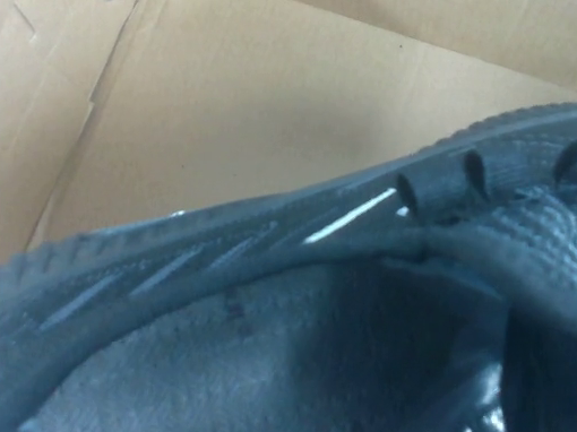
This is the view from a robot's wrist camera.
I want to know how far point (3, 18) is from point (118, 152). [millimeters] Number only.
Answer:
98
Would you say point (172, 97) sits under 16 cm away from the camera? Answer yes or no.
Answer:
no
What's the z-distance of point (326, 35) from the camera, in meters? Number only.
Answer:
0.345
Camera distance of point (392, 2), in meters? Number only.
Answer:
0.317
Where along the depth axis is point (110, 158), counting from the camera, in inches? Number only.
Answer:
13.5
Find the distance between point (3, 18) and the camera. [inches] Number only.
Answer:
10.1
